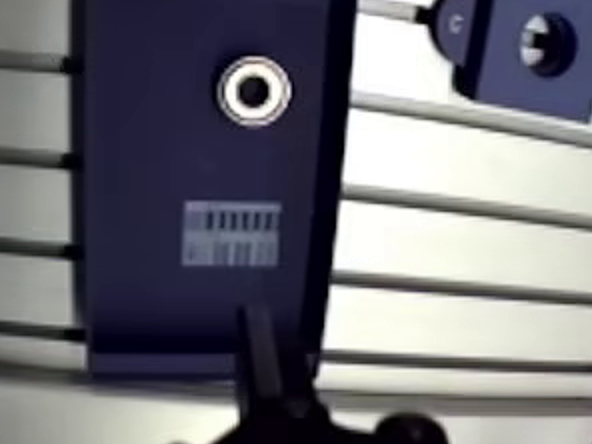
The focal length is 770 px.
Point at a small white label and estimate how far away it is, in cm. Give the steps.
Location: (231, 229)
Opposite edges: (183, 235), (279, 235)
Size in the image = 279 − 183 = 96 px
Real size ≈ 5.1 cm
Depth = focal length × real size / size in the image = 770 × 5.1 / 96 = 40.9 cm
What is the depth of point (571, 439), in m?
0.464
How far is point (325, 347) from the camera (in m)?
0.439
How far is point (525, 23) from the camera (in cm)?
35.0
